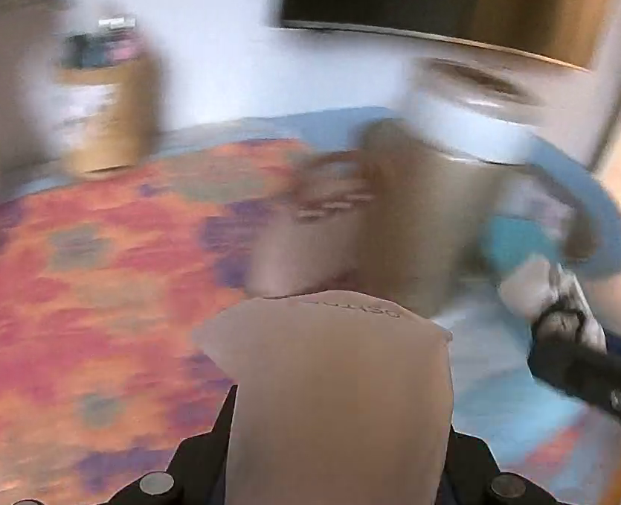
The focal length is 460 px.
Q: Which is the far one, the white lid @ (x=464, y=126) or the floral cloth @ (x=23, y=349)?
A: floral cloth
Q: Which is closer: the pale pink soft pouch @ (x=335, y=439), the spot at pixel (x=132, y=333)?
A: pale pink soft pouch @ (x=335, y=439)
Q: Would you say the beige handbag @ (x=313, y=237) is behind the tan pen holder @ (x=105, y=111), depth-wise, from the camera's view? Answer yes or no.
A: no
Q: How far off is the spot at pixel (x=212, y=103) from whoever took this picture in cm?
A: 56.5
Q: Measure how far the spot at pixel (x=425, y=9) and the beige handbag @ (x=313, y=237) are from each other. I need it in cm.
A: 41.1
